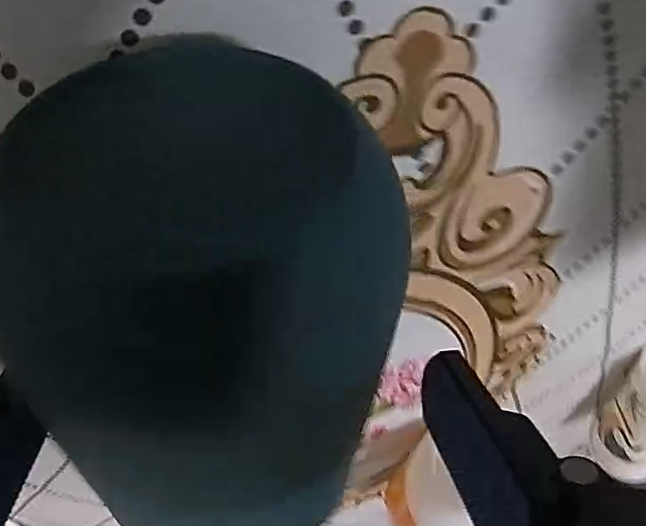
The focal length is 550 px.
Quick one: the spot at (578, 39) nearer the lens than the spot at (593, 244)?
yes
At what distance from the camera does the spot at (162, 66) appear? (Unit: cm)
approximately 10.3 centimeters
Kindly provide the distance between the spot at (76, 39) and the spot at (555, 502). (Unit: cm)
approximately 12.7 centimeters
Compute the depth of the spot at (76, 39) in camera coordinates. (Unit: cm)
approximately 10.0 centimeters
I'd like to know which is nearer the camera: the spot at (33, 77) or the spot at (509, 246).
the spot at (33, 77)
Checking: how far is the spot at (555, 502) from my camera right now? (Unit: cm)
approximately 7.9 centimeters
